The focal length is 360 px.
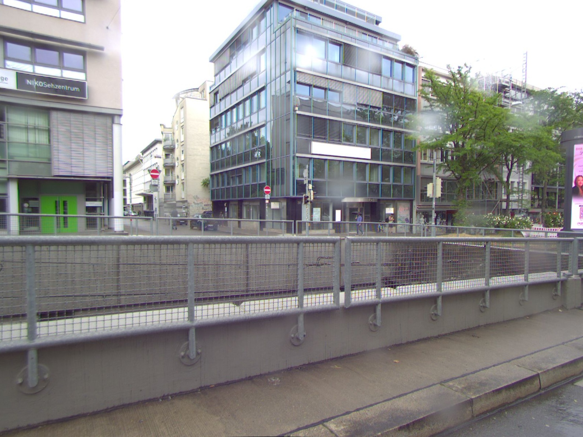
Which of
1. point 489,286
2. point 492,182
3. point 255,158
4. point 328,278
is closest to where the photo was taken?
point 489,286

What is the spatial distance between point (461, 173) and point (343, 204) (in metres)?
9.80

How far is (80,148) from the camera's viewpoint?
19471 mm

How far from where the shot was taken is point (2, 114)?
1760cm

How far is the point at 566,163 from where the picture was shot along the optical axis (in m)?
15.3

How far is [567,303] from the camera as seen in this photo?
6.19m

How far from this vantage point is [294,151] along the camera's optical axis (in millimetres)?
27308

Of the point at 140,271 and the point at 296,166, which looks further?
the point at 296,166

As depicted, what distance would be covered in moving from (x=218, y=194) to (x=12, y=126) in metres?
22.5

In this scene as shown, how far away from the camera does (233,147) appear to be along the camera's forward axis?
3568cm

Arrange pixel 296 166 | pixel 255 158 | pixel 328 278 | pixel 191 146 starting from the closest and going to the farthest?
pixel 328 278 < pixel 296 166 < pixel 255 158 < pixel 191 146

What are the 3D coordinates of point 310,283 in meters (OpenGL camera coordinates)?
(0.72, -2.32, -13.28)

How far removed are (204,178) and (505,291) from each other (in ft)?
166

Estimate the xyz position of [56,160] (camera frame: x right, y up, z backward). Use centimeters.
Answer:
(-1278, 301, -1887)

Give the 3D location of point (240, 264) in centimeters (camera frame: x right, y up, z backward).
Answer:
(-167, -145, -1162)

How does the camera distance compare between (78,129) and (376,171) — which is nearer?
(78,129)

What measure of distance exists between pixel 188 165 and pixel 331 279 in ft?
141

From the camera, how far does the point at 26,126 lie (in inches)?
718

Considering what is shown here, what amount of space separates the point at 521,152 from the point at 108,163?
1318 inches

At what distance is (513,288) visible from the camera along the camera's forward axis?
17.6 feet

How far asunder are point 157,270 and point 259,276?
3.41m

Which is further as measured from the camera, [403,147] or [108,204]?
[403,147]

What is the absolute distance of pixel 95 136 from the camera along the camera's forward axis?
19794 mm
